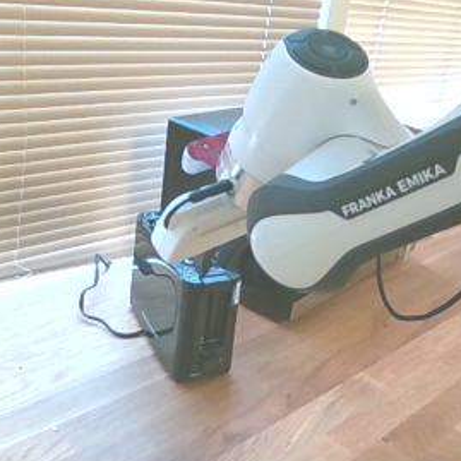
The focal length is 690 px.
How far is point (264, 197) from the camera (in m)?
0.518
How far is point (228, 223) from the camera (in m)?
0.688
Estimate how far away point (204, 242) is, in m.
0.688
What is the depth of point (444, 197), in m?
0.432
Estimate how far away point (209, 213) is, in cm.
64.3
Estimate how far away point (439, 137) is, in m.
0.419
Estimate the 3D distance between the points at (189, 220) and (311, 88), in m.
0.177
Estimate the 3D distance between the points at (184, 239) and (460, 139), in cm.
31.5
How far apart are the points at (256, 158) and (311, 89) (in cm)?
9.5
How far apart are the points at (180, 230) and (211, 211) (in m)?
0.034
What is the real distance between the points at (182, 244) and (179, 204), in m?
0.051
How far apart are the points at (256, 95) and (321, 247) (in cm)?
15.5
